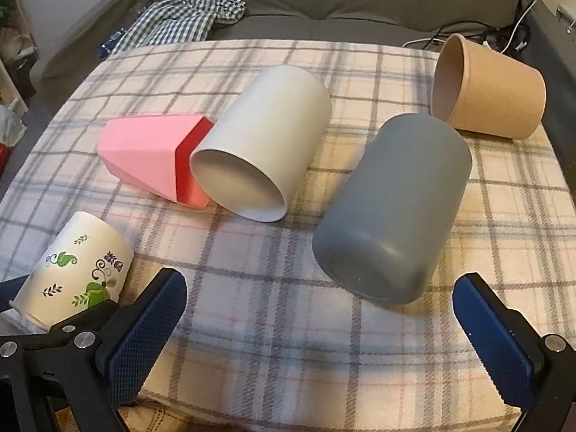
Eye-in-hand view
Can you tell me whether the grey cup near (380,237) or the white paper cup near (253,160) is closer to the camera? grey cup
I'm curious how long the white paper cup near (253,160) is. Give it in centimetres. 11.5
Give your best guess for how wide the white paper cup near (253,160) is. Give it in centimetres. 6.4
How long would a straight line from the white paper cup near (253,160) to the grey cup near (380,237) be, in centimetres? 7.9
